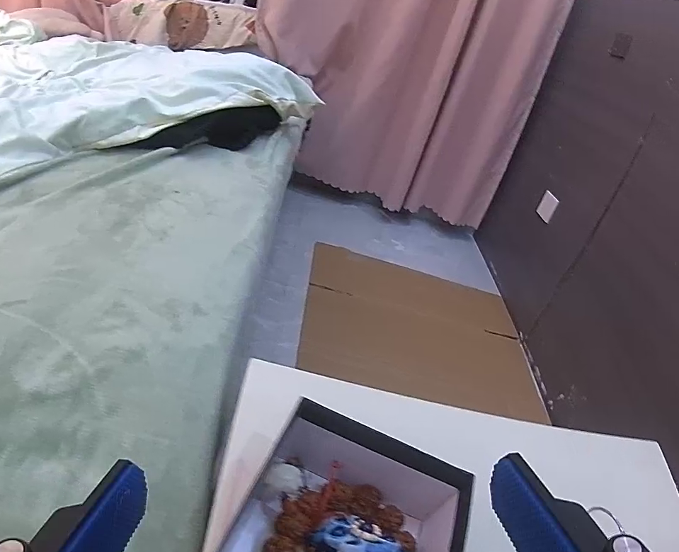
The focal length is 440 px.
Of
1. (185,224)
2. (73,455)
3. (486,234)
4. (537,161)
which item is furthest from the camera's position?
(486,234)

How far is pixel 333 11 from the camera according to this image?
1.32 meters

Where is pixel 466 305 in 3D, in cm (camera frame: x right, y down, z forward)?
(41.8, 8.9, 139.7)

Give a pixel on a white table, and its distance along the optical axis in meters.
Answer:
(566, 457), 0.326 meters

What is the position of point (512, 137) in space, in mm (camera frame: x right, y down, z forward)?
(688, -566, 1586)

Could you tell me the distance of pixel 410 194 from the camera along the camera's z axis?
171.5 centimetres

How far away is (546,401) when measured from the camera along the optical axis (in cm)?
109.7

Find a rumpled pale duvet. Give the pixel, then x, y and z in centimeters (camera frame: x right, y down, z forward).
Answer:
(1, 110), at (-46.4, -25.5, 44.3)

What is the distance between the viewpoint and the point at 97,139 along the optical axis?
53.3 centimetres

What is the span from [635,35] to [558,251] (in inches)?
30.55

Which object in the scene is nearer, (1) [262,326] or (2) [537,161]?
(1) [262,326]

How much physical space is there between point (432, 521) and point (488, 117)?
62.22 inches

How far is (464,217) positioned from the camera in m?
1.78

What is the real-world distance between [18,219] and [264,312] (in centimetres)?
74.1

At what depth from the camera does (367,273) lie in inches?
54.18

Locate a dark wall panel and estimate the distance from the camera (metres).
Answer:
(673, 202), 0.794 metres

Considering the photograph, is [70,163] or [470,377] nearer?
[70,163]

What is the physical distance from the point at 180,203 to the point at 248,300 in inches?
6.63

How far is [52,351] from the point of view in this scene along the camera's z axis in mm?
260

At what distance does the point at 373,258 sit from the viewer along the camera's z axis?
1461 millimetres
